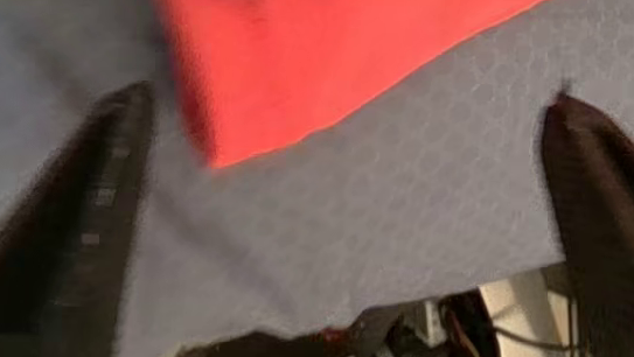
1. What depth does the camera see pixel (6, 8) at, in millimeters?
131 mm
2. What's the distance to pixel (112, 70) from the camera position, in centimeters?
14.6 cm
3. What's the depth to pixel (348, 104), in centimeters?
16.4 cm
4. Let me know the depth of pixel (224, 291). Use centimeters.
18.7 cm
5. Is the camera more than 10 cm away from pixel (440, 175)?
yes
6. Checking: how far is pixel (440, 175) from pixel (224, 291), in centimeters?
6.4 cm
